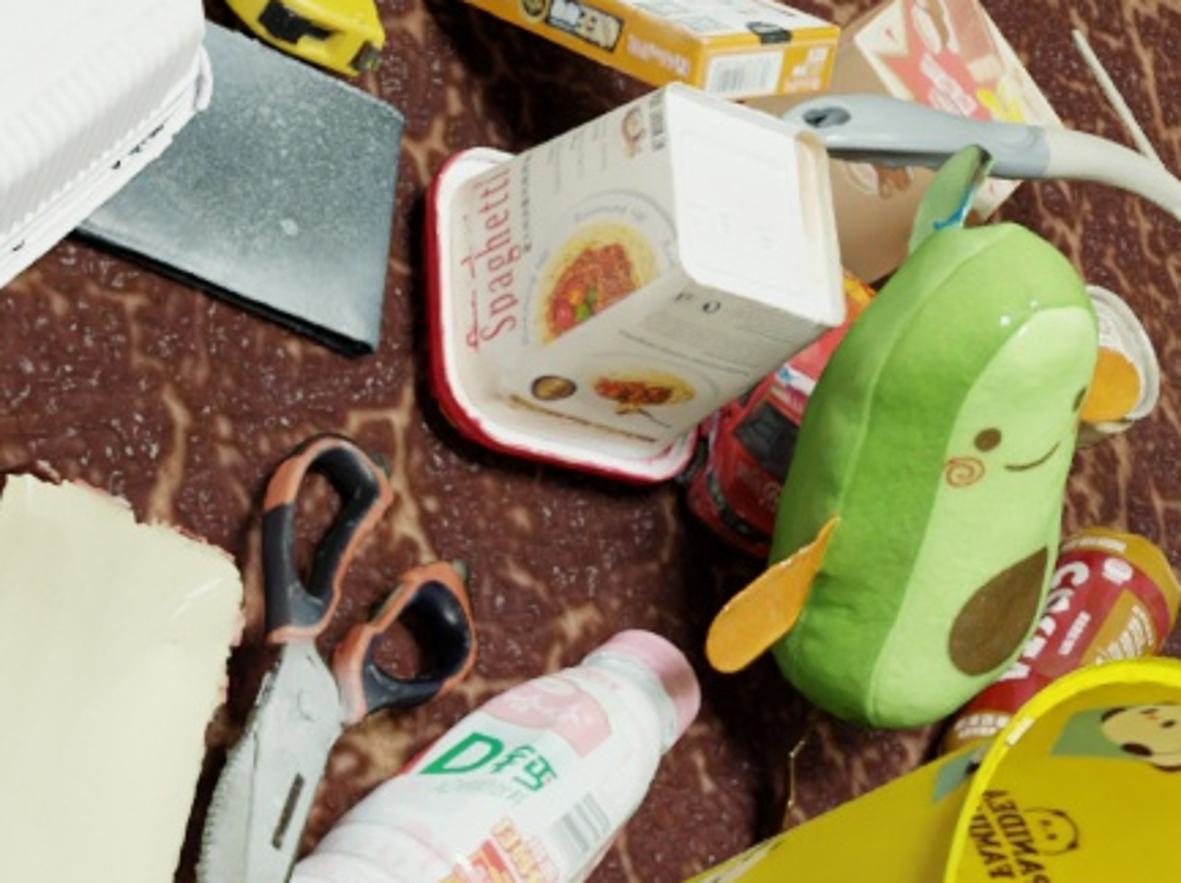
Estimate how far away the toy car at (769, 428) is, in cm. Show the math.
Edges: (835, 326), (754, 558)
Actual size ≈ 9.4 cm
Size in pixels = √((835 - 754)² + (558 - 326)²) = 246 px
Focal length ≈ 2500 px
Distance from the camera = focal length × actual size / size in pixels = 2500 × 9.4 / 246 = 95.5 cm
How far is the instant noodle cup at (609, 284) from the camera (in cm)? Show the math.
Edges: (430, 284), (844, 284)
Actual size ≈ 14.4 cm
Size in pixels = 844 - 430 = 414 px
Distance from the camera = focal length × actual size / size in pixels = 2500 × 14.4 / 414 = 87.0 cm
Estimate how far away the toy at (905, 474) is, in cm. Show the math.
Edges: (1041, 236), (839, 720)
Actual size ≈ 18.0 cm
Size in pixels = √((1041 - 839)² + (720 - 236)²) = 524 px
Distance from the camera = focal length × actual size / size in pixels = 2500 × 18.0 / 524 = 85.9 cm
